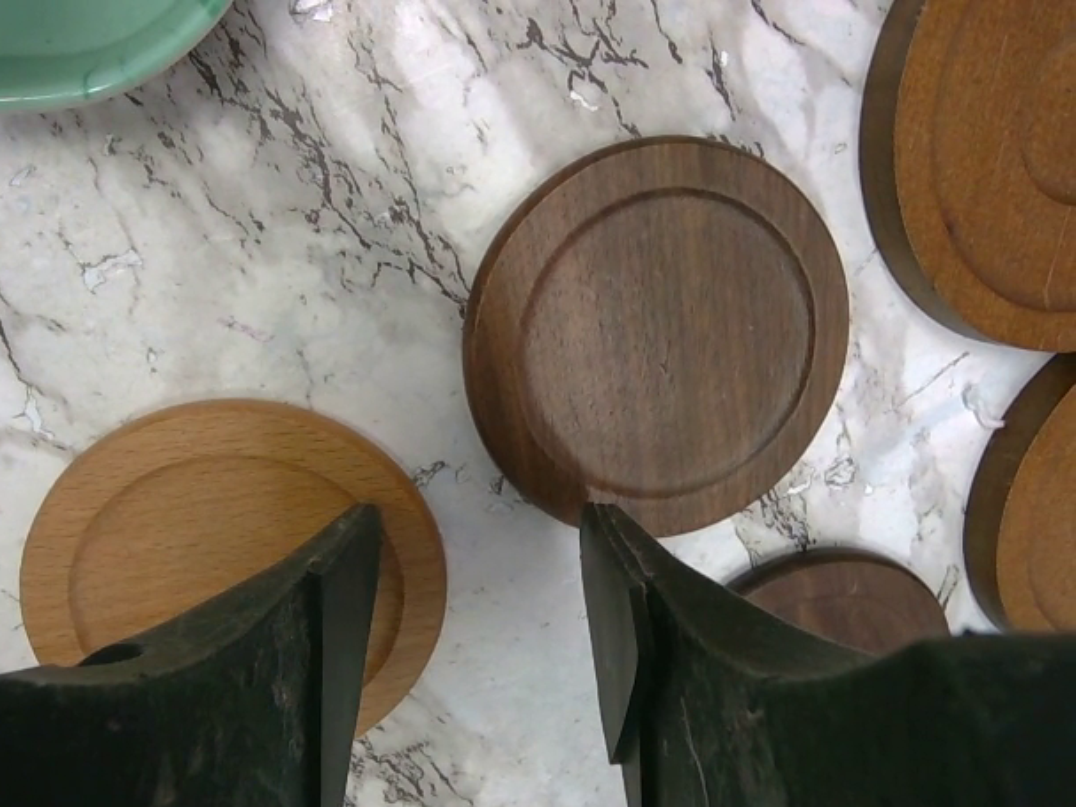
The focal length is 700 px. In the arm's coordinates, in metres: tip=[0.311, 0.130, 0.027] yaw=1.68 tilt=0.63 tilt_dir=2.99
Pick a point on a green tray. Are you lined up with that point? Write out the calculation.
Green tray: at (15, 54)
Going straight down, the gripper lands at: (470, 491)
Error right in the image ≈ -0.079 m
Error up in the image ≈ 0.088 m
Image right, in the arm's axes = (cos(yaw), sin(yaw)) = (cos(1.68), sin(1.68)) = (-0.109, 0.994)
Image up, in the arm's axes = (-sin(yaw), cos(yaw)) = (-0.994, -0.109)
Move = error right × image right + error up × image up = -0.079 × (-0.109, 0.994) + 0.088 × (-0.994, -0.109) = (-0.079, -0.088) m
Goal = tip + move = (0.311, 0.130) + (-0.079, -0.088) = (0.232, 0.042) m
Distance to move = √((-0.079)² + (-0.088)²) = 0.118 m
Lined up (within 0.02 m)? 0.118 ≥ 0.02, so no
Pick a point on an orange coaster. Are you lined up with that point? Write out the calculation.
Orange coaster: at (199, 495)
Going straight down, the gripper lands at: (470, 491)
Error right in the image ≈ -0.058 m
Error up in the image ≈ 0.005 m
Image right, in the arm's axes = (cos(yaw), sin(yaw)) = (cos(1.68), sin(1.68)) = (-0.109, 0.994)
Image up, in the arm's axes = (-sin(yaw), cos(yaw)) = (-0.994, -0.109)
Move = error right × image right + error up × image up = -0.058 × (-0.109, 0.994) + 0.005 × (-0.994, -0.109) = (0.001, -0.058) m
Goal = tip + move = (0.311, 0.130) + (0.001, -0.058) = (0.312, 0.072) m
Distance to move = √(0.001² + (-0.058)²) = 0.058 m
Lined up (within 0.02 m)? 0.058 ≥ 0.02, so no
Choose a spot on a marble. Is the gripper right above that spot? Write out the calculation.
Marble: at (266, 222)
Going straight down, the gripper lands at: (470, 491)
Error right in the image ≈ -0.040 m
Error up in the image ≈ 0.061 m
Image right, in the arm's axes = (cos(yaw), sin(yaw)) = (cos(1.68), sin(1.68)) = (-0.109, 0.994)
Image up, in the arm's axes = (-sin(yaw), cos(yaw)) = (-0.994, -0.109)
Move = error right × image right + error up × image up = -0.040 × (-0.109, 0.994) + 0.061 × (-0.994, -0.109) = (-0.056, -0.046) m
Goal = tip + move = (0.311, 0.130) + (-0.056, -0.046) = (0.255, 0.084) m
Distance to move = √((-0.056)² + (-0.046)²) = 0.072 m
Lined up (within 0.02 m)? 0.072 ≥ 0.02, so no
